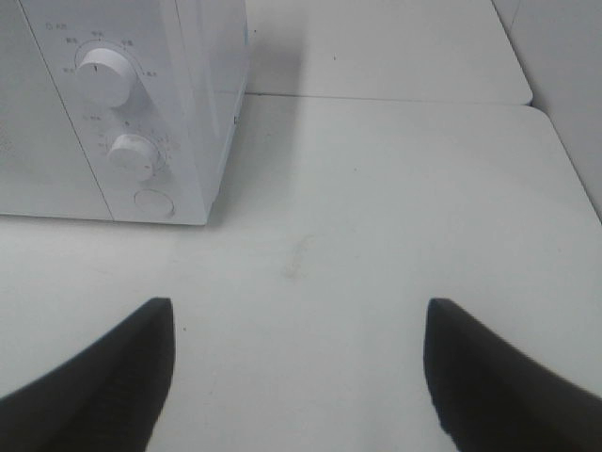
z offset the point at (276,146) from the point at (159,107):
20.6 cm
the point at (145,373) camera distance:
9.6 cm
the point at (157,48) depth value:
32.4 cm
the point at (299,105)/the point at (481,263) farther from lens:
the point at (299,105)
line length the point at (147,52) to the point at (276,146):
25.3 cm
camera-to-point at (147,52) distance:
32.5 cm
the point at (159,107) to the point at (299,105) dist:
29.0 cm
